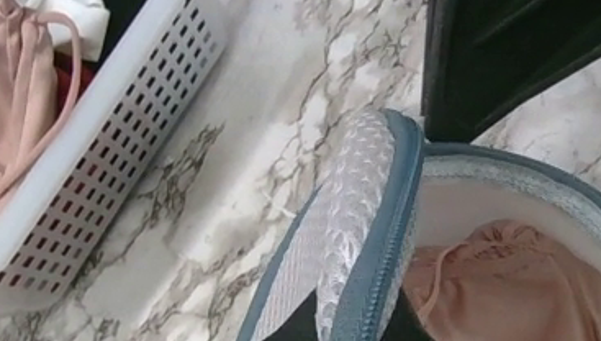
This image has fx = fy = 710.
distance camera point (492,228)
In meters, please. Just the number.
0.206

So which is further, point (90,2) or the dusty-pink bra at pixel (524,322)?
point (90,2)

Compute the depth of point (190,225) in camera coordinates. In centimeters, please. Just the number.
40.2

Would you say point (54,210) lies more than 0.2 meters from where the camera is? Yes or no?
Yes.

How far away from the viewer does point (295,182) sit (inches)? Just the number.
15.4

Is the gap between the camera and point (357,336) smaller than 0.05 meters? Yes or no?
No.

